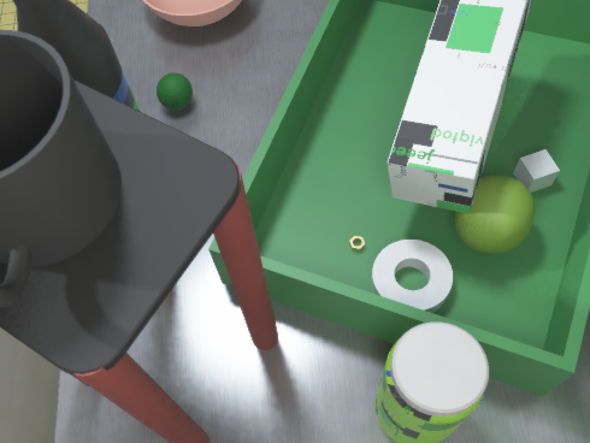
(1) Of the two, the surface at (x=18, y=322) and the surface at (x=478, y=322), which is closest to the camera? Answer in JSON.
Solution: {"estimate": "surface at (x=18, y=322)"}
(2) What distance is there between the box at (x=462, y=80) and the surface at (x=580, y=92) (inches)? Answer in JSON.
Solution: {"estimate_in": 8.8}
(3) The surface at (x=580, y=92) is how far from the camera (inches)? Answer in JSON.
Solution: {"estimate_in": 27.0}
(4) How far do you reckon the surface at (x=447, y=171) is from the surface at (x=186, y=21) (inches)? Answer in JSON.
Solution: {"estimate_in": 14.8}
(5) If I'm looking through this camera, how far away is the jar at (x=430, y=384) (inches)? Answer in JSON.
Solution: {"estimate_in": 16.3}
(6) What's the depth to the block at (x=536, y=170) (inches)? Answer in JSON.
Solution: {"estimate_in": 24.1}
